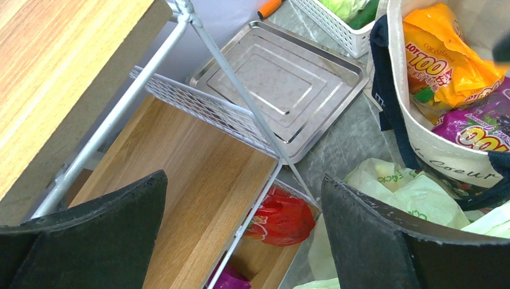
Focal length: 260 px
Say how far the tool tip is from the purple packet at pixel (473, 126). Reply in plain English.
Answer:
Right now, the purple packet at pixel (473, 126) is 13 in from the gripper tips.
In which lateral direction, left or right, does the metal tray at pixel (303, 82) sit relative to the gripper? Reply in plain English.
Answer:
To bring the tool in line with the metal tray, nudge it right.
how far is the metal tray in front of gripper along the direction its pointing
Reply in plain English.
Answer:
In the pointing direction, the distance still to close between the jaws and the metal tray is 14 in.
